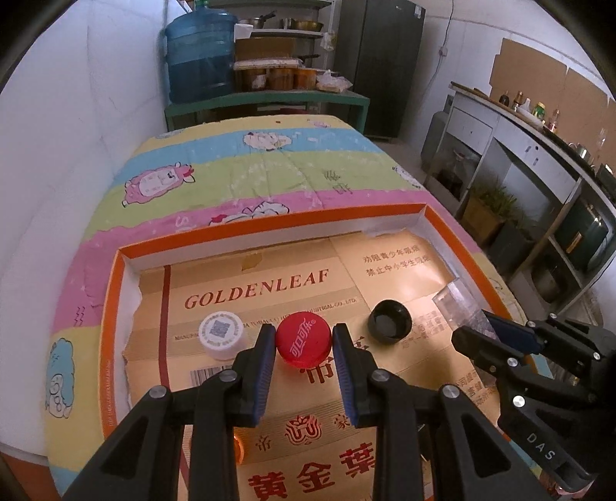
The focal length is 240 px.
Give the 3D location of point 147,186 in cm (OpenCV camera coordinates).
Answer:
(-22.4, -11.7, 26.7)

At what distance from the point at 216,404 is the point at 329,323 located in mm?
106

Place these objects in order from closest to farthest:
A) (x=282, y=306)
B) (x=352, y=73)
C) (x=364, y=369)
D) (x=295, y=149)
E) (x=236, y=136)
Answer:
(x=364, y=369) → (x=282, y=306) → (x=295, y=149) → (x=236, y=136) → (x=352, y=73)

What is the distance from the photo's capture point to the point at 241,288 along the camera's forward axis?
0.571ft

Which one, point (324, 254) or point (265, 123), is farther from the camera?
point (265, 123)

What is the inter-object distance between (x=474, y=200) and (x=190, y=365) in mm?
1361

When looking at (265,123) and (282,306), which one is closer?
(282,306)

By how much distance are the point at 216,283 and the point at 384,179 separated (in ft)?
0.892

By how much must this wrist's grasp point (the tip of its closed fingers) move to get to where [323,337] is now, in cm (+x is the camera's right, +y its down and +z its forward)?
(1.0, 0.0, -1.4)

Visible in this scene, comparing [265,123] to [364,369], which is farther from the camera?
[265,123]

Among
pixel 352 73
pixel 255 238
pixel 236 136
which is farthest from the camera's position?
pixel 352 73

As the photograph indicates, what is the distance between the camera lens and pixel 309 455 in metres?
0.105

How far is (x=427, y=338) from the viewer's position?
157mm

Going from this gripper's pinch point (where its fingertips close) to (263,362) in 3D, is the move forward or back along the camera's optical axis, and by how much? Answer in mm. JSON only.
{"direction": "back", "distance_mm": 40}

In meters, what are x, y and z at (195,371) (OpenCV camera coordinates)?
(-0.067, 0.063, 0.125)

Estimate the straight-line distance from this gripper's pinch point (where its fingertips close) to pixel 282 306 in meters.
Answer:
0.040

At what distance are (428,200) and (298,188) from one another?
0.608ft

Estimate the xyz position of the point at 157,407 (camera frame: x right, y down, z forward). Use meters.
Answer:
(-0.049, 0.046, 0.058)

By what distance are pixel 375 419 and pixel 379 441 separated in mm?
13

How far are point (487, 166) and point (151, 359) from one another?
1.457 meters

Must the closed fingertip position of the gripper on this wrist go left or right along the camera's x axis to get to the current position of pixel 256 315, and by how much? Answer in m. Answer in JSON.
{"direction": "left", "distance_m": 0.033}

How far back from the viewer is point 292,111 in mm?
1294

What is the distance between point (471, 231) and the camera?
1063 mm

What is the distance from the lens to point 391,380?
7.5cm

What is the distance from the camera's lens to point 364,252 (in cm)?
20.8

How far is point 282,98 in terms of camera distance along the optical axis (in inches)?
27.87

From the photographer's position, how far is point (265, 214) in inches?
9.17
